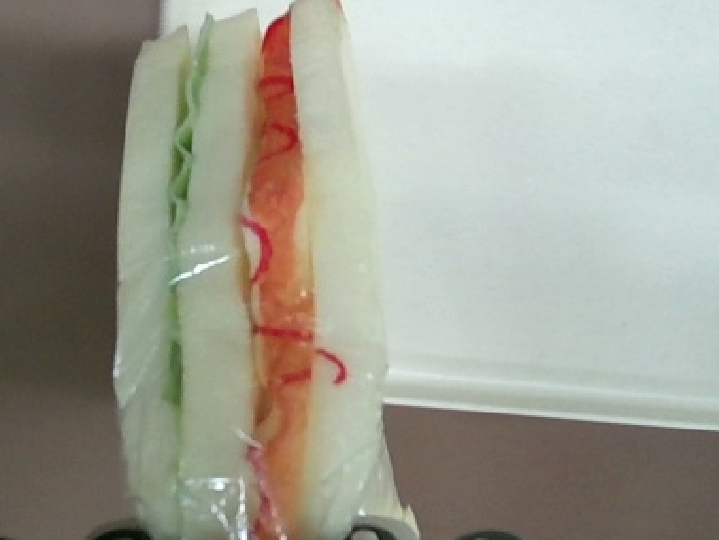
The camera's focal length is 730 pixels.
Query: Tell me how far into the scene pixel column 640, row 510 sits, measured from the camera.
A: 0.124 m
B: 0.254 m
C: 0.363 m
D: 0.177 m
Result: C
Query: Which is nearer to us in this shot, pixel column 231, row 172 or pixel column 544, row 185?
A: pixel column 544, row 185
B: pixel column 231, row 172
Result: B
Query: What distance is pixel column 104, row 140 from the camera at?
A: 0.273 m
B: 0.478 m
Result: A
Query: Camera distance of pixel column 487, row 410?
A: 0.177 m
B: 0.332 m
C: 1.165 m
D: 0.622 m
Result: B
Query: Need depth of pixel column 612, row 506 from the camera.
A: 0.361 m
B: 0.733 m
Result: A
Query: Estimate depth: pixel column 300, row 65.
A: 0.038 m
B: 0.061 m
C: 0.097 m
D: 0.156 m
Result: D
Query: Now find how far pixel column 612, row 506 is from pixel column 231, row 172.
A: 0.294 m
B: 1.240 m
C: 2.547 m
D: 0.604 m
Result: A
